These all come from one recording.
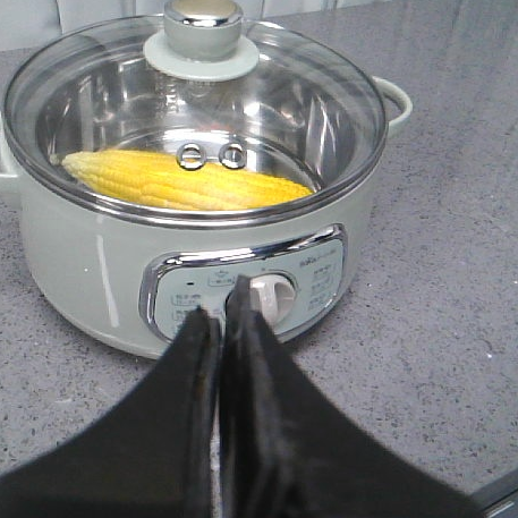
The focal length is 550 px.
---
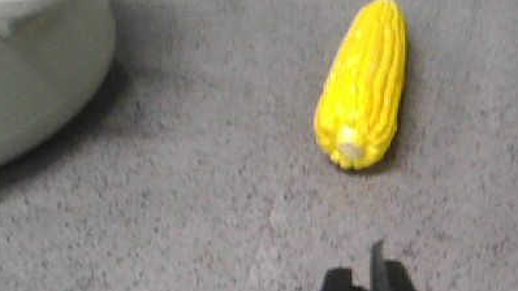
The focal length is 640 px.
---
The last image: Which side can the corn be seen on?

right

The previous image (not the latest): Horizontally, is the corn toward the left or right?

left

